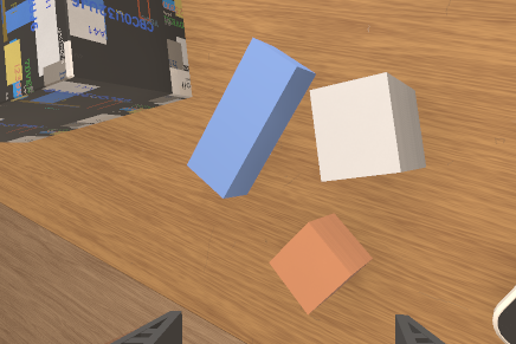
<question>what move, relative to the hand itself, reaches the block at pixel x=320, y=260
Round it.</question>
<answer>Right by 0 inches, then up by 0 inches, then forward by 2 inches</answer>
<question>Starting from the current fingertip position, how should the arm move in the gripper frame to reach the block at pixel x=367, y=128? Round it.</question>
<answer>Right by 1 inch, then up by 3 inches, then forward by 1 inch</answer>
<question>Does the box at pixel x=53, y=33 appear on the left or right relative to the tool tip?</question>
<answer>Left</answer>
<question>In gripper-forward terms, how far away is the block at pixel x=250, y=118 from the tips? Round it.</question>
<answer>3 inches</answer>
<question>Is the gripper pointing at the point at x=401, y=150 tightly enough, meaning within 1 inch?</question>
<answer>No</answer>
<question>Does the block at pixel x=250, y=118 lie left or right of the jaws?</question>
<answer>Left</answer>
